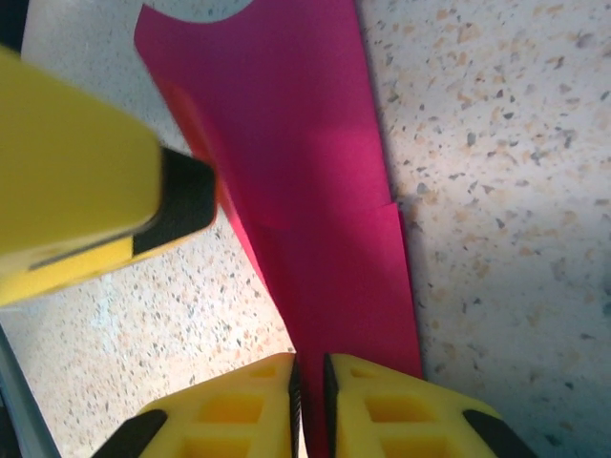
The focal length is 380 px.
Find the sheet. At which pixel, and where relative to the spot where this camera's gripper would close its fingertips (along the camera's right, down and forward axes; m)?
(305, 191), offset (-0.002, -0.047, 0.023)

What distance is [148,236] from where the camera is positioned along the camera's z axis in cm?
8.8

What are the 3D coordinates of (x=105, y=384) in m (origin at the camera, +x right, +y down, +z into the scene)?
(-0.116, 0.088, 0.214)

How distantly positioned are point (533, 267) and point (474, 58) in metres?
0.051

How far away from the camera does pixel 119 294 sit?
0.702 ft

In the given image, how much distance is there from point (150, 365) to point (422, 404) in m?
0.153

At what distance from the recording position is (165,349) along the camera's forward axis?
17.2 centimetres

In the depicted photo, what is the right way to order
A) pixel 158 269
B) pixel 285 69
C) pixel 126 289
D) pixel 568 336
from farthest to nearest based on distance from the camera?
pixel 126 289, pixel 158 269, pixel 285 69, pixel 568 336

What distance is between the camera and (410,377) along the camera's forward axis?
7.4cm

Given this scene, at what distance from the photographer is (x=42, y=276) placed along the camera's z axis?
9.0cm

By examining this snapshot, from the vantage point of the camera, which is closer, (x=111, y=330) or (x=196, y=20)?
(x=196, y=20)

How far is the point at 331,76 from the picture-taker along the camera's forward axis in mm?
115

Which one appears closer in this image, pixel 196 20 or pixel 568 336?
pixel 568 336

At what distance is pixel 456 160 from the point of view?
0.292 feet

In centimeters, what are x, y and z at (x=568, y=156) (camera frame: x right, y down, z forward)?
(5.2, -1.5, 7.4)

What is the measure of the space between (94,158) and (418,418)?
69 millimetres

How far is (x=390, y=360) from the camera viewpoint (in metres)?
0.093

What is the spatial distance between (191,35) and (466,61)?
0.125 meters
